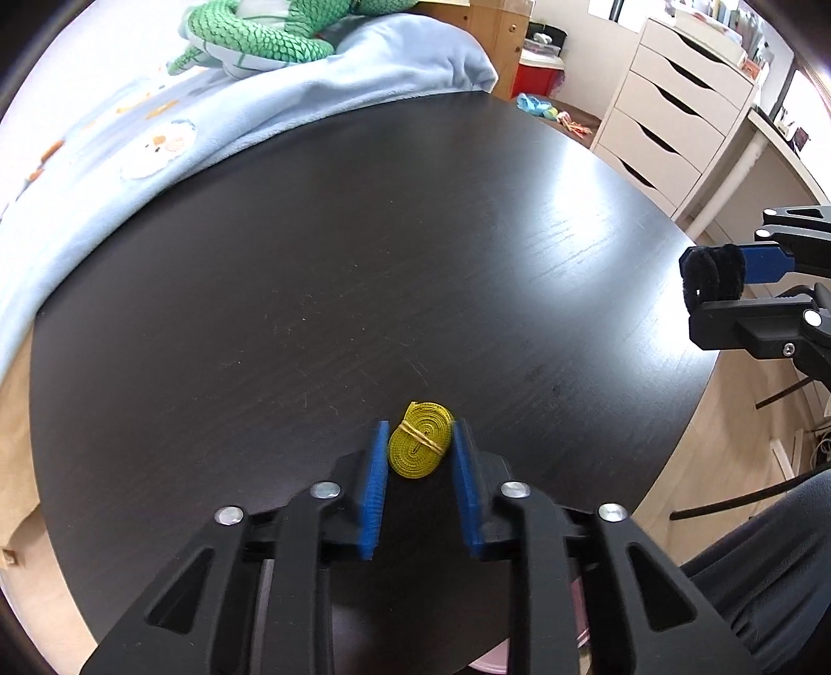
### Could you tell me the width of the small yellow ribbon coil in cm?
The true width of the small yellow ribbon coil is 2.1 cm.

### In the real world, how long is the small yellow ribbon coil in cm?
The estimated length of the small yellow ribbon coil is 3.1 cm.

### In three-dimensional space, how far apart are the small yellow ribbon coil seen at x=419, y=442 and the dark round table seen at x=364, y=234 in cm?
The straight-line distance between the small yellow ribbon coil and the dark round table is 12.1 cm.

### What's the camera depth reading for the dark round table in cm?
Relative to the camera, the dark round table sits at a depth of 17.3 cm.

